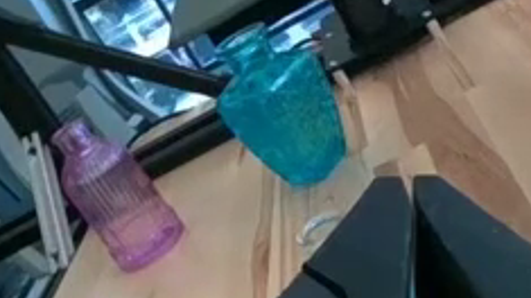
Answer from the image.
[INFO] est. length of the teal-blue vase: 13.1 cm
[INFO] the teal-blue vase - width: 8.6 cm
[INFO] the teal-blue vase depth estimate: 55.6 cm
